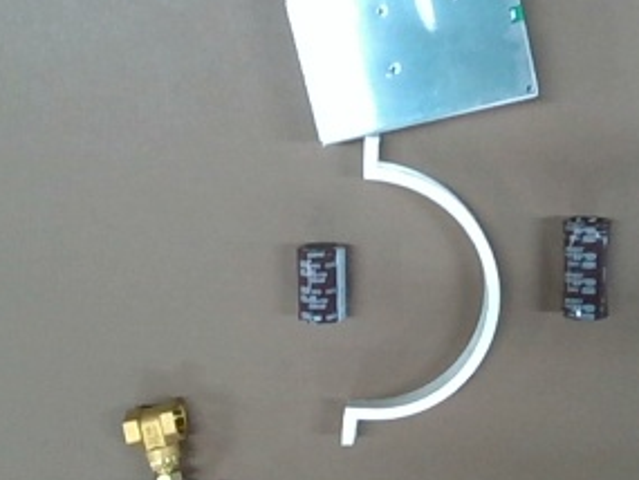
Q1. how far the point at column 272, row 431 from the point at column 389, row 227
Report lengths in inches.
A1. Looks like 6.2 in.

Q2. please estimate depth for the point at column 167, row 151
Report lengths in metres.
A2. 0.559 m, roughly.

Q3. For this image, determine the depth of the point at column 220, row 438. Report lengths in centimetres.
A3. That's 59.3 cm.

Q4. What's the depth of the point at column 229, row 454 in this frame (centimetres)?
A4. I'd estimate 59.5 cm.

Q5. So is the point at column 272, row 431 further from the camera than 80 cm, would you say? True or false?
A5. false

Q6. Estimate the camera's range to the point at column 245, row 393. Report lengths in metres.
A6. That's 0.585 m.

